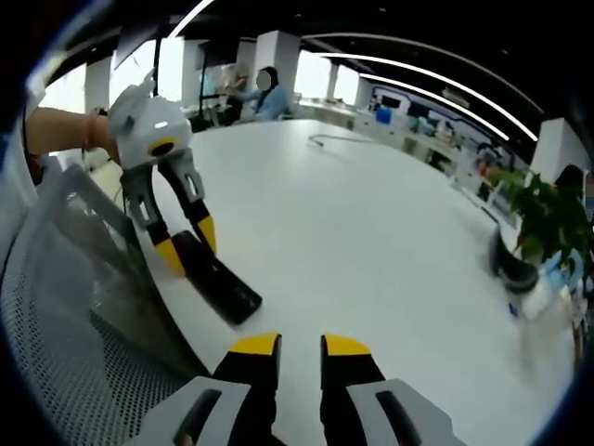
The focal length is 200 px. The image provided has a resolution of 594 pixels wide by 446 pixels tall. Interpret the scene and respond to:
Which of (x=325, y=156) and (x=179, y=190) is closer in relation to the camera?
(x=179, y=190)

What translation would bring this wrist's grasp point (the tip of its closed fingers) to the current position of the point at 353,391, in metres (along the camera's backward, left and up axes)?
(0.076, -0.008, 0.002)

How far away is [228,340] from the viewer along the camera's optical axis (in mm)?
161

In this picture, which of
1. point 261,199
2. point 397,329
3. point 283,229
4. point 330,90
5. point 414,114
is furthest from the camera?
point 330,90

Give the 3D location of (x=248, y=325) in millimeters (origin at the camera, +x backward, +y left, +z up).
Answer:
(-176, 48, -85)

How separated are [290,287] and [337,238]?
11.3 centimetres

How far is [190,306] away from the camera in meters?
0.18

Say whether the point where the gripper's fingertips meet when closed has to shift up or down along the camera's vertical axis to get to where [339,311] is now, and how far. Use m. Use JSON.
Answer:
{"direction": "down", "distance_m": 0.023}

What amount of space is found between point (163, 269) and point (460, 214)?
2.397 ft

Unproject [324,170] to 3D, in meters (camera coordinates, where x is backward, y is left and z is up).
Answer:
(-0.476, -0.068, 0.175)

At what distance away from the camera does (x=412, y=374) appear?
5.71 inches

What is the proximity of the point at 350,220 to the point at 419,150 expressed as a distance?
3.43 m

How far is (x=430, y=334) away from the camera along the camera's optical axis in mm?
181

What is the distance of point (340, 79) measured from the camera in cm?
397.3

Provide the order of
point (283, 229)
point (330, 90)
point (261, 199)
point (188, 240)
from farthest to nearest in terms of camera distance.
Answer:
point (330, 90) > point (261, 199) > point (283, 229) > point (188, 240)

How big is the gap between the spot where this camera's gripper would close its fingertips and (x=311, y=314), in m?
0.07

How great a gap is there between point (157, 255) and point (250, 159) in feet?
1.16

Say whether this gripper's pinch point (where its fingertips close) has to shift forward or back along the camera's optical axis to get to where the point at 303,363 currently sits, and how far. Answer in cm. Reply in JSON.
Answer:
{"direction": "forward", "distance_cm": 2.7}

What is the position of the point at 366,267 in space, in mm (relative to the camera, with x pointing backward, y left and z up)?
(-253, -92, -38)

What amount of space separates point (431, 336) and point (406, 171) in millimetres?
631

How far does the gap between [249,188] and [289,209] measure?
100mm

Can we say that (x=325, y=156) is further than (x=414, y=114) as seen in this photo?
No

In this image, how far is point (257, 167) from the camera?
439mm

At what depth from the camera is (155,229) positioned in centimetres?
16.8

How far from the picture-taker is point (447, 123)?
3191mm

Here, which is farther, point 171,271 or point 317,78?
point 317,78

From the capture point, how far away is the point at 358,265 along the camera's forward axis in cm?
25.3
